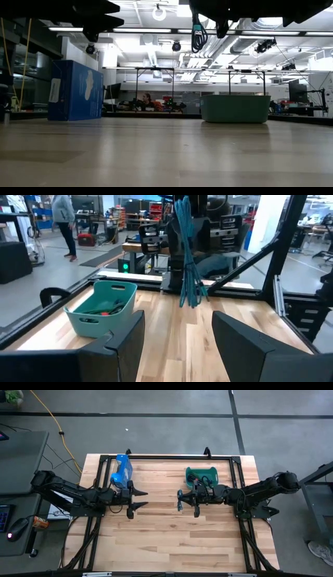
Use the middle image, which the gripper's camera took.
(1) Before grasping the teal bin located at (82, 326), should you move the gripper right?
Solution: No.
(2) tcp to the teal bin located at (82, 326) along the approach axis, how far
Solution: Still 9.7 in.
